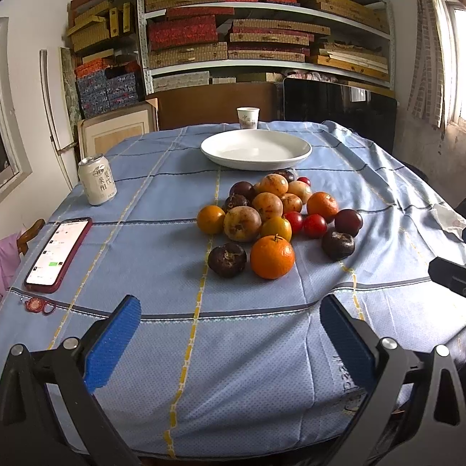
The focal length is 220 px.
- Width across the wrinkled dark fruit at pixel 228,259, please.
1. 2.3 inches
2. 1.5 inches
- 2
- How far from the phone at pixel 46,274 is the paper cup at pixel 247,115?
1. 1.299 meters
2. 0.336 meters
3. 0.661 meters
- 3
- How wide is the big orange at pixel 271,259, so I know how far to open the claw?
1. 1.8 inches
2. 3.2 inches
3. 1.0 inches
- 1
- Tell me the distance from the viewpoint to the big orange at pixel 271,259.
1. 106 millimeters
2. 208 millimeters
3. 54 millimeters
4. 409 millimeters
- 2
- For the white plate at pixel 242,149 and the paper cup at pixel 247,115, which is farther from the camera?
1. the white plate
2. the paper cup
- 2
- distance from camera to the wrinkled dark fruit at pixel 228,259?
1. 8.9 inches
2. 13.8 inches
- 1
